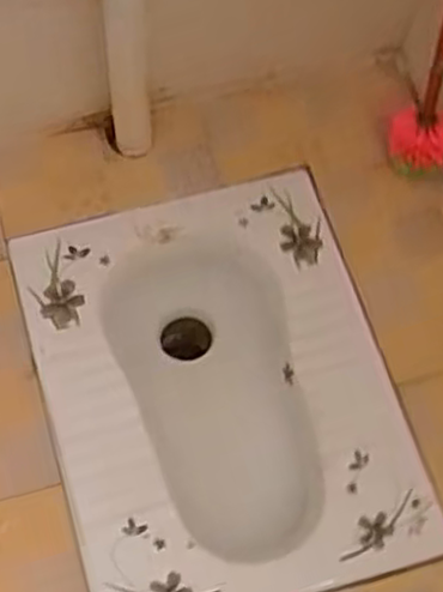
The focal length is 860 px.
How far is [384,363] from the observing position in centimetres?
103.9

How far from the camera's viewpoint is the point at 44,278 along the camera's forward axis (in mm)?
1038

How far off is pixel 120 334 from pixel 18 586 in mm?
394

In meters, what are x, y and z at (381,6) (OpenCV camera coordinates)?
(0.204, -0.371, 1.110)

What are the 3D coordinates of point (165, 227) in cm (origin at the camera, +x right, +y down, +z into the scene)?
(-7.1, -8.8, 108.9)

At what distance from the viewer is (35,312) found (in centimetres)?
102.2

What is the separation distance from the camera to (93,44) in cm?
99.9

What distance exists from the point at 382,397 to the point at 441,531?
0.539 ft

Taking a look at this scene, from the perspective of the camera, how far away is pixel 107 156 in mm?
1139

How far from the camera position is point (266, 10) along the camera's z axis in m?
1.043

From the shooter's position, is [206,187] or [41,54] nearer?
[41,54]

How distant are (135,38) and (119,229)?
23.0 centimetres

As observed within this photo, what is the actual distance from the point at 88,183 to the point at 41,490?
0.407m

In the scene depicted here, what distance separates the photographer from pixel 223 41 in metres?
1.069

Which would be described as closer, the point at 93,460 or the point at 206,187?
the point at 93,460

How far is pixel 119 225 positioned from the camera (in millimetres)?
1071

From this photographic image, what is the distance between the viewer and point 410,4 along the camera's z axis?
1.125 meters

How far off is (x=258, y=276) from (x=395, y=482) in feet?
1.005

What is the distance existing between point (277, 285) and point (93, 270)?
0.756 ft

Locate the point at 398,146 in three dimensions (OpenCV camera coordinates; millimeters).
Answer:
(225, -191, 1106)

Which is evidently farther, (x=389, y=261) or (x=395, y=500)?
(x=389, y=261)
